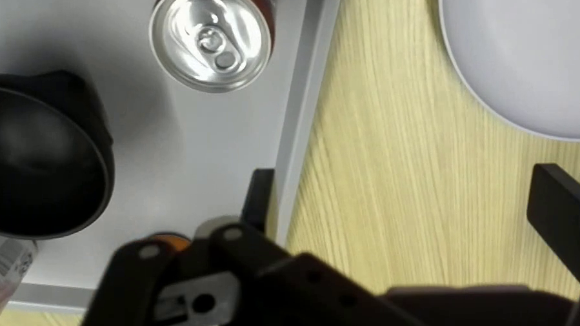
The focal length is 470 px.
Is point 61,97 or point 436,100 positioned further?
point 436,100

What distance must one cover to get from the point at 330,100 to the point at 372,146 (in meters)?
0.055

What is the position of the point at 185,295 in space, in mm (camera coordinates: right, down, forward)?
(-22, 28, 103)

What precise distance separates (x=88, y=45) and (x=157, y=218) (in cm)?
15.9

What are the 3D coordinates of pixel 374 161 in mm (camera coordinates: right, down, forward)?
(69, -2, 383)

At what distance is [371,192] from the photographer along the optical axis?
402 millimetres

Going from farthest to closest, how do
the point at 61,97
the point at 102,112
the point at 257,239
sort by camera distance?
the point at 102,112, the point at 61,97, the point at 257,239

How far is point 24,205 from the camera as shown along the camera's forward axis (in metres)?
0.353

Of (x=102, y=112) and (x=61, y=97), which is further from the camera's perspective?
(x=102, y=112)

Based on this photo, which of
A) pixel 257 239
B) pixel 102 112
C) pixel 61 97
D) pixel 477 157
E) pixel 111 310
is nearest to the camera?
pixel 111 310

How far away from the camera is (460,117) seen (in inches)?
14.12

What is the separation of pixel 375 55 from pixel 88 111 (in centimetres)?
19.8

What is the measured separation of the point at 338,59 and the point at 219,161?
12.6cm

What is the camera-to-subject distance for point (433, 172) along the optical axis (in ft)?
1.277

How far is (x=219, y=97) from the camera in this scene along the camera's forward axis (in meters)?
0.347

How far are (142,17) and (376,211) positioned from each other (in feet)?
0.804

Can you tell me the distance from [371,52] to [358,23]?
0.024 m

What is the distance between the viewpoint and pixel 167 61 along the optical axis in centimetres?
21.7

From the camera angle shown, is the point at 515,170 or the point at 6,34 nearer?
the point at 6,34

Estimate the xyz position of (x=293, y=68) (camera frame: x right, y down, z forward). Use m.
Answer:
(0.003, -0.067, 0.332)

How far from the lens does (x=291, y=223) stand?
423 millimetres

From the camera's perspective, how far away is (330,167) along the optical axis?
0.387 meters

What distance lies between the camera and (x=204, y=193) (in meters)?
0.400
